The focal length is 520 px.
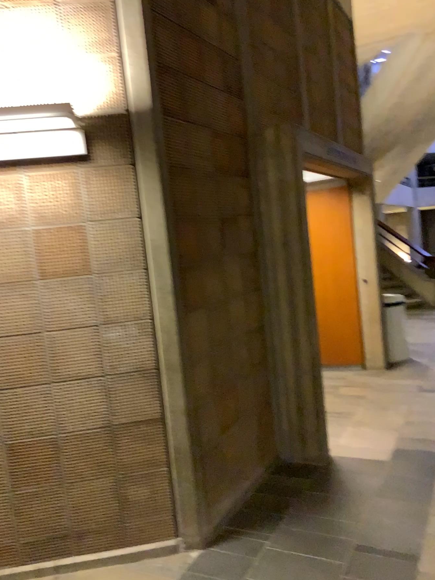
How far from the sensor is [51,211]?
97.6 inches

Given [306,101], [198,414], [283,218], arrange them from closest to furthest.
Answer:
[198,414]
[283,218]
[306,101]

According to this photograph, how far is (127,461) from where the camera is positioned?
262 centimetres

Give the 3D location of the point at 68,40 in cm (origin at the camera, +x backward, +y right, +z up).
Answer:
(-243, -70, 117)

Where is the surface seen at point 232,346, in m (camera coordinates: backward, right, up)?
(-3.12, 0.09, -0.34)

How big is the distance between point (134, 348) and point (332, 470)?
5.47 ft

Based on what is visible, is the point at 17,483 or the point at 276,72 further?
the point at 276,72

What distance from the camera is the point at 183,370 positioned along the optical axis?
2.60m

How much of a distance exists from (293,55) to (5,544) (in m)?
4.02

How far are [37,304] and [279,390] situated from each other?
180cm

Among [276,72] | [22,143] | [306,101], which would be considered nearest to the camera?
[22,143]

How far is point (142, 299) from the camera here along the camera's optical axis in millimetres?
2566

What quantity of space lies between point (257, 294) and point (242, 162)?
34.2 inches

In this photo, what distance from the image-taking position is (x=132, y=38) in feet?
7.98

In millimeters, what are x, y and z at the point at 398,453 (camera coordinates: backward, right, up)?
(-3578, 1239, -1119)

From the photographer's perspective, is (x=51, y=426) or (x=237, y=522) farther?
(x=237, y=522)

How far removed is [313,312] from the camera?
3567 mm

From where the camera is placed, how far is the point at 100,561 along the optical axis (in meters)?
2.62

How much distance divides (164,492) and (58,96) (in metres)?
2.01

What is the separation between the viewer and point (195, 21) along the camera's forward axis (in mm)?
2898

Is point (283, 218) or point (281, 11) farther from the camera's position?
point (281, 11)

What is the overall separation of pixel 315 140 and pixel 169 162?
5.61 ft

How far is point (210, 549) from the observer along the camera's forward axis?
8.74ft
